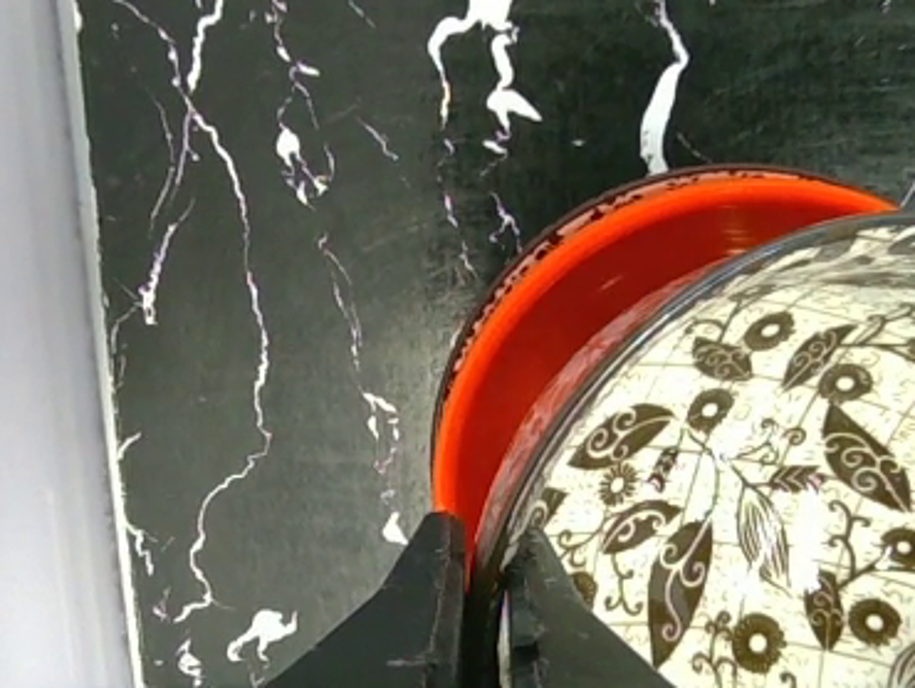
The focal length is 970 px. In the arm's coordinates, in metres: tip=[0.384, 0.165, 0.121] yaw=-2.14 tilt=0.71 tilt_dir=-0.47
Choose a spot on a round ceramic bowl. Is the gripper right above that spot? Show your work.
Round ceramic bowl: pixel (864, 476)
Spot straight below the gripper: (495, 537)
Offset right in the image ~ 0.063 m
Offset up in the image ~ 0.005 m
Image right, in the arm's axes = (cos(yaw), sin(yaw)) = (cos(-2.14), sin(-2.14)) = (-0.539, -0.842)
Image up, in the arm's axes = (-sin(yaw), cos(yaw)) = (0.842, -0.539)
Move = offset right * image right + offset up * image up = 0.063 * (-0.539, -0.842) + 0.005 * (0.842, -0.539) = (-0.030, -0.056) m
New position = tip + move = (0.384, 0.165) + (-0.030, -0.056) = (0.354, 0.109) m
Length of the move = sqrt((-0.030)**2 + (-0.056)**2) = 0.064 m
Lined up (within 0.02 m)? 0.064 >= 0.02, so no
